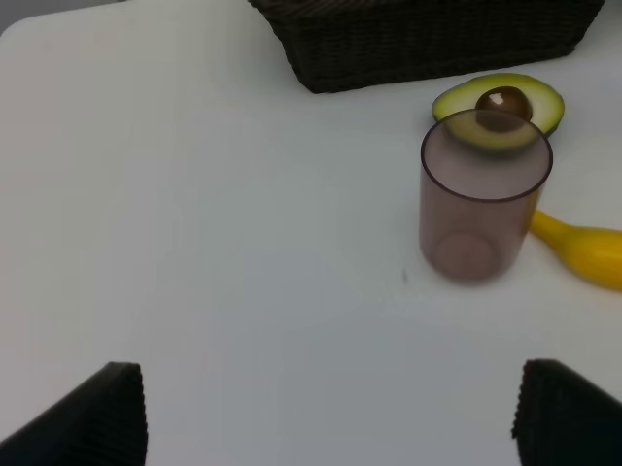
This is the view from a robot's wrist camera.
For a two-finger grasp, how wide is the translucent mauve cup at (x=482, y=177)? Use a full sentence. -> Side to side, the width of the translucent mauve cup at (x=482, y=177) is about 0.06 m.
